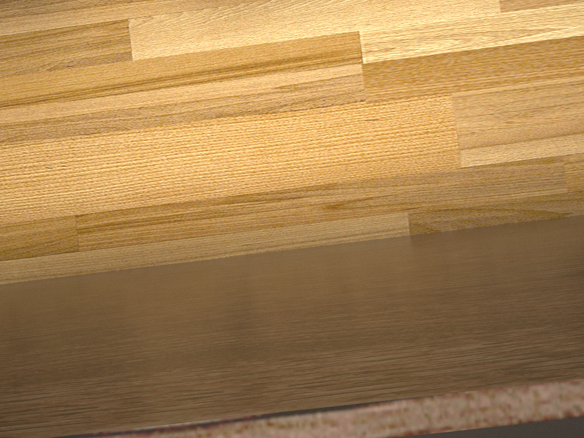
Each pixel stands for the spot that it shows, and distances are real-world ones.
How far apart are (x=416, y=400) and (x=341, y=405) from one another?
4cm

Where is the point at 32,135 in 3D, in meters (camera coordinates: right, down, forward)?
(-0.65, -0.16, 1.27)

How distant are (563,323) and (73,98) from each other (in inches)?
48.1

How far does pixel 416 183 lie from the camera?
4.09 feet

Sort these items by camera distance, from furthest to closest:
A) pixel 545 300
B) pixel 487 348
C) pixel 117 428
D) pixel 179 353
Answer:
pixel 545 300 → pixel 179 353 → pixel 487 348 → pixel 117 428

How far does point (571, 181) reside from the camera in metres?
1.23

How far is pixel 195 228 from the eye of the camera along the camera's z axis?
126cm

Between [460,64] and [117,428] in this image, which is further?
[460,64]

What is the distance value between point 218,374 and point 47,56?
1187mm

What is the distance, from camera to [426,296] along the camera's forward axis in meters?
0.52

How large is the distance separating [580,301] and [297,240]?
86cm

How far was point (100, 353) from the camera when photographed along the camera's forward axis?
0.44 m

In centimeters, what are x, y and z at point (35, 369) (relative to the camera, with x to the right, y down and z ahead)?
(-21, 14, 42)

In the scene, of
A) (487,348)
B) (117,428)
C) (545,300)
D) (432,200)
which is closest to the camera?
(117,428)

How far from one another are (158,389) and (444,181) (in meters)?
1.04

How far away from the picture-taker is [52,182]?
4.17 ft

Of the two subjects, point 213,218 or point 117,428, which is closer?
point 117,428

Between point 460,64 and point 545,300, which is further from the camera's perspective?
point 460,64

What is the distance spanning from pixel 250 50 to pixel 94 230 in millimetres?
596

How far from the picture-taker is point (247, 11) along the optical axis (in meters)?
1.26

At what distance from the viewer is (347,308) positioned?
503 mm

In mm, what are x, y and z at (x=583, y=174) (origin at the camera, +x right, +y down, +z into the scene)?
(712, -56, 1234)

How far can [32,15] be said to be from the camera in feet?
4.19
